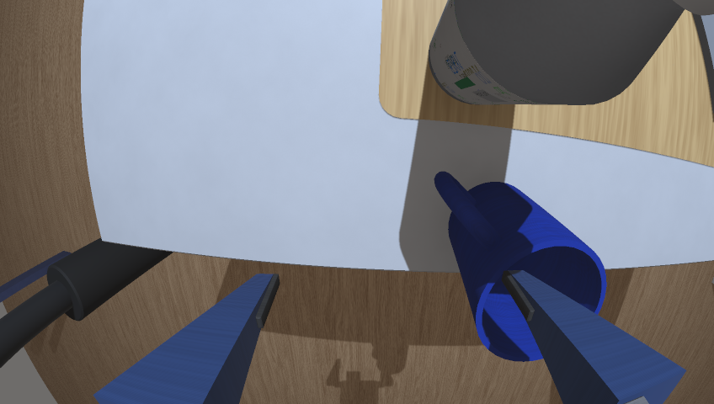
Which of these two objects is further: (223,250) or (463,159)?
(223,250)

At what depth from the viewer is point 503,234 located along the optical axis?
0.486 feet

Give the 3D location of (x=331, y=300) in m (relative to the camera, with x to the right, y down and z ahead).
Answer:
(-0.106, 0.404, 1.320)

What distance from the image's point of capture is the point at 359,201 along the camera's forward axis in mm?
246

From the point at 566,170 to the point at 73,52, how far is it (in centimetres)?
206.0

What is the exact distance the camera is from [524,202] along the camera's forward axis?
17.6cm

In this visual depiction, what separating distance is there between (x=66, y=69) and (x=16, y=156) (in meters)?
0.96

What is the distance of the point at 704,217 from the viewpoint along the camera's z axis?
0.660ft

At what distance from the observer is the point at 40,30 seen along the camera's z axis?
3.787 feet

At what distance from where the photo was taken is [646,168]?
8.01 inches

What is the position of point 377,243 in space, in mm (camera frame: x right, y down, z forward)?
(16, 32, 254)

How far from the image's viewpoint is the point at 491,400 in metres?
1.39

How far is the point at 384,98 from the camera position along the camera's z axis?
0.22 metres

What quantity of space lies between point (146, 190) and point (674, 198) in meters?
0.50

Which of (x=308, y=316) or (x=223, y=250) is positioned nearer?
(x=223, y=250)

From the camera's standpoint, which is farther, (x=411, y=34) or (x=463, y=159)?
(x=463, y=159)

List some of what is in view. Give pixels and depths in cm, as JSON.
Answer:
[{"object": "bottle", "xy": [549, 48], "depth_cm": 6.3}, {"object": "mug", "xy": [506, 248], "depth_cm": 13.6}]

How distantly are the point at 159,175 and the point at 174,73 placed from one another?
9.3 centimetres
